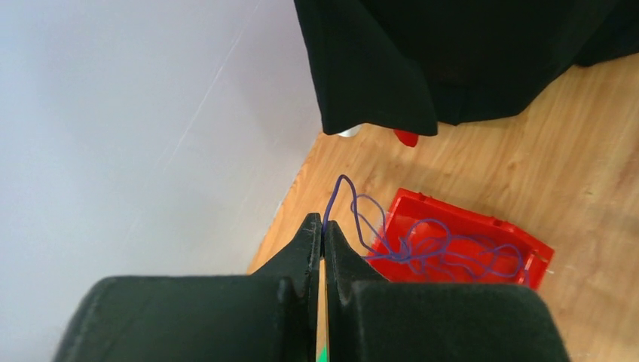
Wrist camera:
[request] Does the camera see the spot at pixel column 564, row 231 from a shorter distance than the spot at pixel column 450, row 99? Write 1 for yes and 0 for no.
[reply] 1
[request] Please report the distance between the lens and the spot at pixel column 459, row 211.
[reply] 37.4cm from the camera.
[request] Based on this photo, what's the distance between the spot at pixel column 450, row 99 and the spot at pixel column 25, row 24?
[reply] Around 49.7cm, point to point.
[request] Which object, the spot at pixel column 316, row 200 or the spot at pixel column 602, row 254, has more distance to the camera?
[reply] It would be the spot at pixel column 316, row 200.
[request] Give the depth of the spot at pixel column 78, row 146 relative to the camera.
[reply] I'd estimate 35.2cm.
